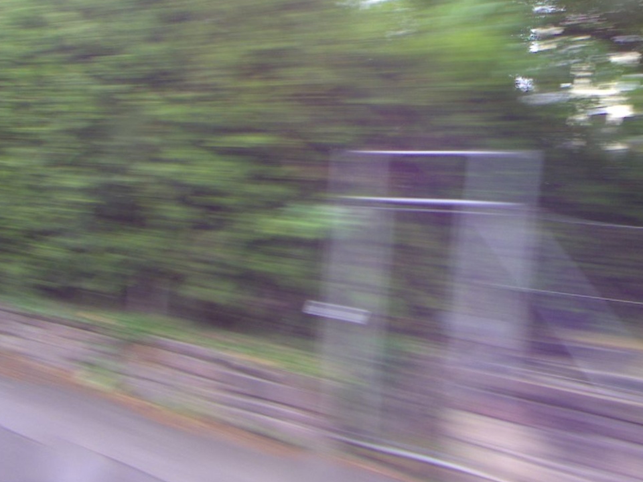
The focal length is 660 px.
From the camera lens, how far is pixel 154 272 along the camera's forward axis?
240 inches

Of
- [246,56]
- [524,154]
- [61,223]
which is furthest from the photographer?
[524,154]

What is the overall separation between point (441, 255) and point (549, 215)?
2.33m

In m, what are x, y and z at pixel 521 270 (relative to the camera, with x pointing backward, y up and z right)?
(-7.40, -0.33, 2.31)

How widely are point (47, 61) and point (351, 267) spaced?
387 cm

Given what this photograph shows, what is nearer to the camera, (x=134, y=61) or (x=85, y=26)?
(x=134, y=61)

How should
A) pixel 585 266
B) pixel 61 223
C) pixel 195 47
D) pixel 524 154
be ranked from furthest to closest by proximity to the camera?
pixel 585 266, pixel 524 154, pixel 61 223, pixel 195 47

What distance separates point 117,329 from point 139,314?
0.26m

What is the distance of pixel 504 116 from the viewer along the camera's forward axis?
7175 millimetres

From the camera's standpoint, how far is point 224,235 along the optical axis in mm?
5640

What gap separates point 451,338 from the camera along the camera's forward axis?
21.8ft

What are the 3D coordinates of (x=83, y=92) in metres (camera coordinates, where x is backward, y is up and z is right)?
(-6.39, 1.25, -2.05)

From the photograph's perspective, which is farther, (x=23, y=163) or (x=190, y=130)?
(x=23, y=163)

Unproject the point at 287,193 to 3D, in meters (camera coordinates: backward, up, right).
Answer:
(-5.29, 0.36, -0.24)

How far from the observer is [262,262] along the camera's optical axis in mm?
5451

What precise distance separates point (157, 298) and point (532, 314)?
14.1 feet

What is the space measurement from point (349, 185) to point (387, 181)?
49 cm

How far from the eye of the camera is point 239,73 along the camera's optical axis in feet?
18.4

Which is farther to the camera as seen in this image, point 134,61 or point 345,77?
point 134,61

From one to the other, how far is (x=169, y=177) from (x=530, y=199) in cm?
411

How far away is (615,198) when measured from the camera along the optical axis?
8.25m

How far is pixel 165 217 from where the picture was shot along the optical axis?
5.75 meters

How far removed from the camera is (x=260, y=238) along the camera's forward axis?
5.35m
